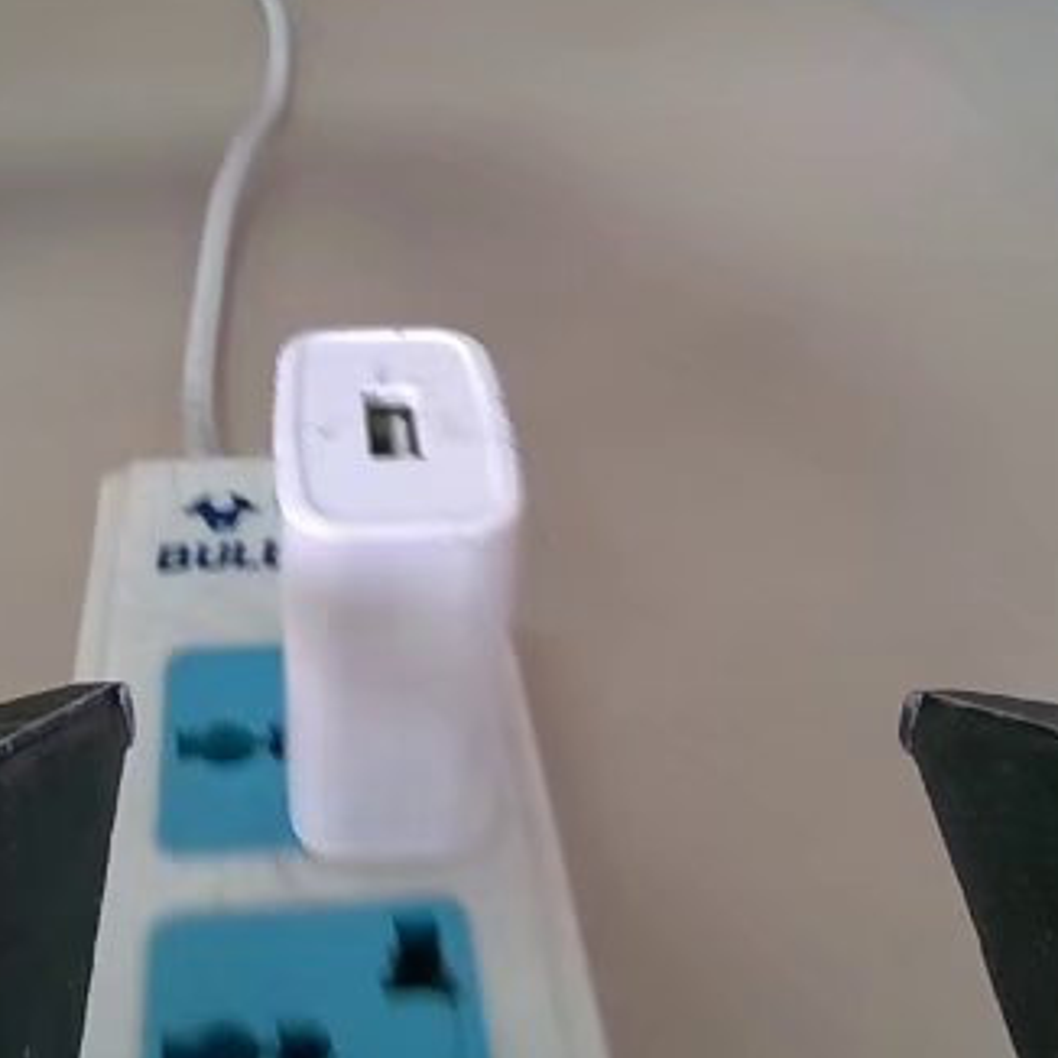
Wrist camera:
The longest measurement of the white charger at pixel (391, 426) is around 0.07 m.
